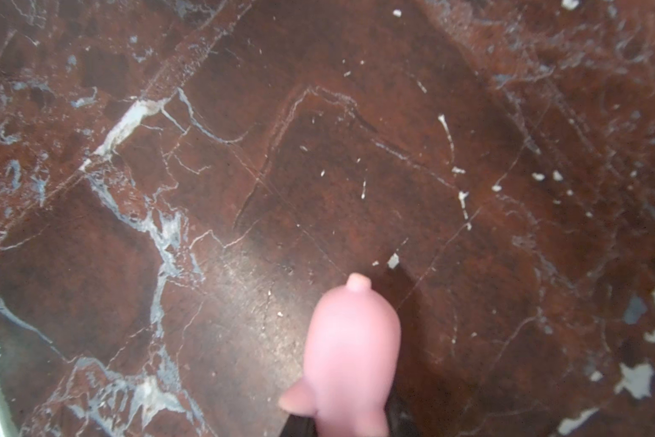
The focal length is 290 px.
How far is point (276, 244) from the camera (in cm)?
11.8
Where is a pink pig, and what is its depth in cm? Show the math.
Pixel: (340, 393)
Opposite edges: (305, 348), (392, 382)
Size in the image = √((392 − 305)² + (382 − 348)²) = 93 px
True size ≈ 2.7 cm
Depth = focal length × true size / size in the image = 290 × 2.7 / 93 = 8.4 cm
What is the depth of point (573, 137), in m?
0.10
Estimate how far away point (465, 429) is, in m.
0.10
